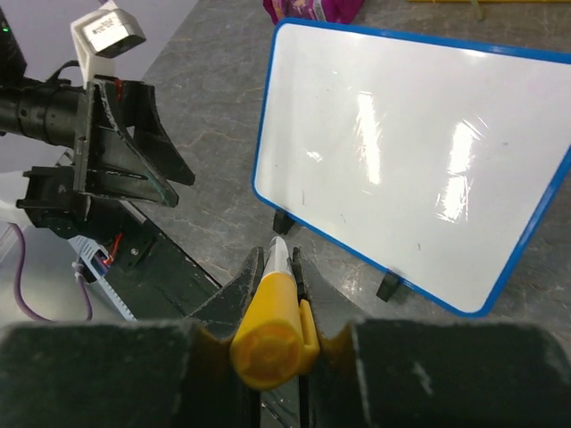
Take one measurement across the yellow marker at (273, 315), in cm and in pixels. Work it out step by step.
Actual size ≈ 1.6 cm
Edge pixels: (250, 306), (316, 332)
Size in the image = √((316 − 250)² + (332 − 306)²) = 71 px
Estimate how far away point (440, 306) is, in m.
0.337
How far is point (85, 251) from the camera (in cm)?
61.0
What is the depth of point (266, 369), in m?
0.065
